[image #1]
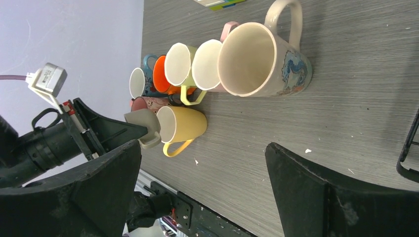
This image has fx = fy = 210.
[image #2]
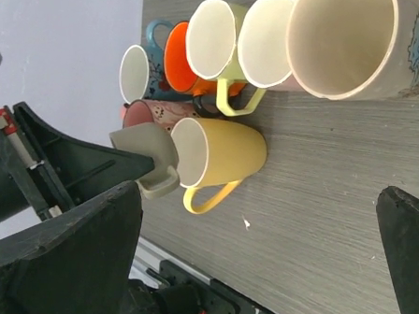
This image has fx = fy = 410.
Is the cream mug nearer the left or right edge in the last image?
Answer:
right
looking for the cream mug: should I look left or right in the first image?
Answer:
right
